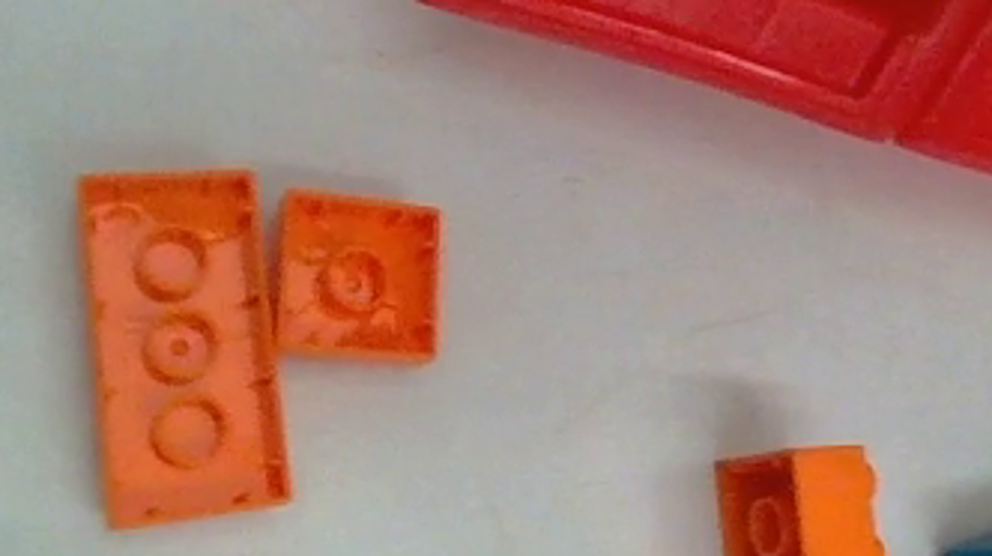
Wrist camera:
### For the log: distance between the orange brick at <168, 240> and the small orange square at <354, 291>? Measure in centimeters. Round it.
4 centimeters

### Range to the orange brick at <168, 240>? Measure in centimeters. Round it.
22 centimeters

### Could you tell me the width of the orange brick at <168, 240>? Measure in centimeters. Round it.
3 centimeters

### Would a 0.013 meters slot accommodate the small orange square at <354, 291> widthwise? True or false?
false

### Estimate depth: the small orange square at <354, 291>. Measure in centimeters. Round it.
23 centimeters

